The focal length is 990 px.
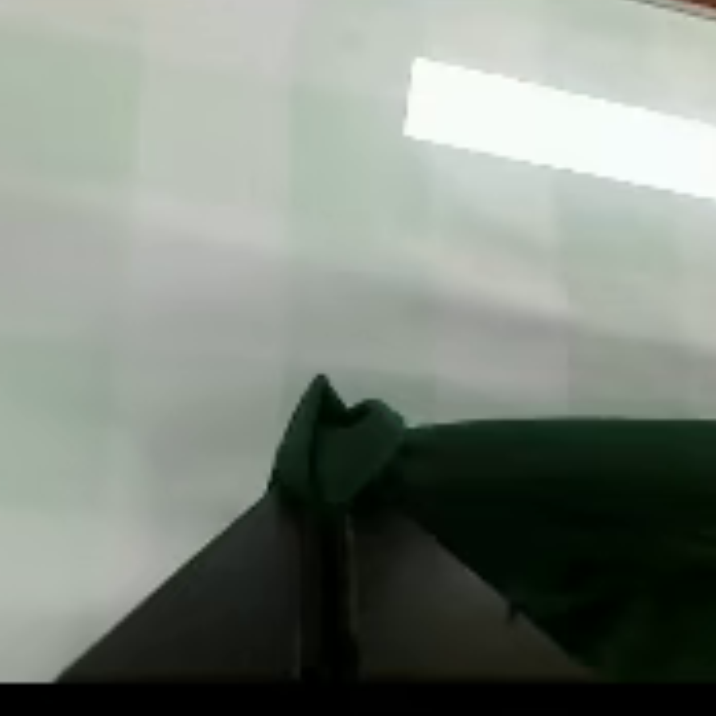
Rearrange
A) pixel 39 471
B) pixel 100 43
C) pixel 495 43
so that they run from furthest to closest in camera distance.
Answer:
pixel 495 43 > pixel 100 43 > pixel 39 471

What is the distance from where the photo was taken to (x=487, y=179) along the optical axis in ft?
0.936

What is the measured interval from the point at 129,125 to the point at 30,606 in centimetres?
12.0

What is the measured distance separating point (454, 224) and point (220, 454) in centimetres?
9.5

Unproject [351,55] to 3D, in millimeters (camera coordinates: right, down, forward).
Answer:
(-2, -87, 282)

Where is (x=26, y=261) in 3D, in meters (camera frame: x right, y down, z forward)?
(-0.077, -0.023, 0.229)

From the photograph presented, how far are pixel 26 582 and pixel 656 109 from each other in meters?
0.238

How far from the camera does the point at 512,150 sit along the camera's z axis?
0.291 m

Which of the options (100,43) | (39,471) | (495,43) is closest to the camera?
(39,471)

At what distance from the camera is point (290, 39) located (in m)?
0.276

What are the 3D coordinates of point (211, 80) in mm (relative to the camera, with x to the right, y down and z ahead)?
(-39, -74, 263)

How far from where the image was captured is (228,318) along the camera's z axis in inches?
9.55

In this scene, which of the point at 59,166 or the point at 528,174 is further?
the point at 528,174

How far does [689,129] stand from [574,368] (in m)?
0.100

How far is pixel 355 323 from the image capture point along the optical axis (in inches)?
10.04

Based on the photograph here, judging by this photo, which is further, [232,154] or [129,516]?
[232,154]

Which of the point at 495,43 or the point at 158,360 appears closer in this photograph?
the point at 158,360

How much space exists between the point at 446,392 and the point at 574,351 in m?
0.043

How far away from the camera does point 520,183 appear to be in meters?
0.289

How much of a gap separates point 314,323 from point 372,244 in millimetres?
29

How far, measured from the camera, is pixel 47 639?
0.203 metres

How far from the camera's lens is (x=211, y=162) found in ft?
0.835

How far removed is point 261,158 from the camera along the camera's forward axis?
26.0 centimetres
